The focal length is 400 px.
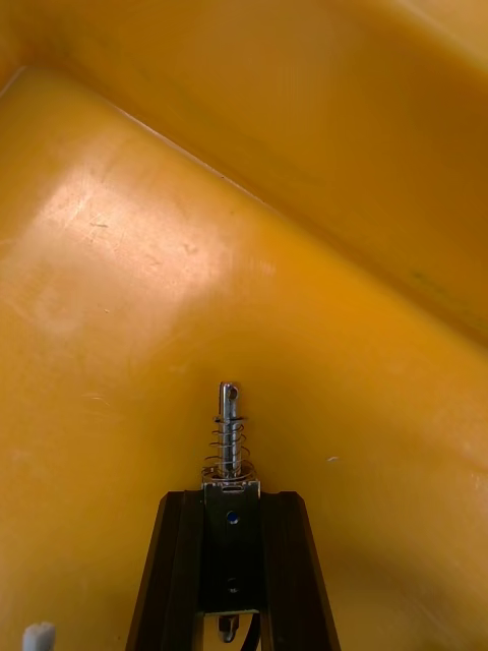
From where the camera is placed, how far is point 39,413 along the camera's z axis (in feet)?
0.346

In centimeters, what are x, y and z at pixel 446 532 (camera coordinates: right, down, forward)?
(6.0, 6.1, 11.1)

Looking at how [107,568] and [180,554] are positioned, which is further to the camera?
[107,568]

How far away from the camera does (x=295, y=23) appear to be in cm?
6.0

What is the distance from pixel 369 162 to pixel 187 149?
0.056 meters

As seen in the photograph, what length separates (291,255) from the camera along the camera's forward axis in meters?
0.115

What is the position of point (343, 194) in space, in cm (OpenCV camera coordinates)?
(2.5, -2.8, 9.2)

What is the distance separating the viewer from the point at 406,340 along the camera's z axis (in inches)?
4.53

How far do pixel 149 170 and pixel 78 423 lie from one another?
73mm

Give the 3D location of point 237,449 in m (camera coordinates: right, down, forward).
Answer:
(0.001, 0.035, 0.104)

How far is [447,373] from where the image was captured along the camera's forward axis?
11.5cm

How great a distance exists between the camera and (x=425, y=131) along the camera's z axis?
0.064 m

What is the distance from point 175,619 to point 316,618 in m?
0.024

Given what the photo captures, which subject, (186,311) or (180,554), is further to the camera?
(186,311)

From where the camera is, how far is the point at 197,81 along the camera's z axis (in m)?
0.086

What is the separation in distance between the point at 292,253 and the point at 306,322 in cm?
2.0

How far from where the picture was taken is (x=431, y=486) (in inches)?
4.40

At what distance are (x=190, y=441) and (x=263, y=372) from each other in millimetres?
27

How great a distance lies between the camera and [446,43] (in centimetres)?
5.1

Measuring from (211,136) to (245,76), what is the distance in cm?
2.6
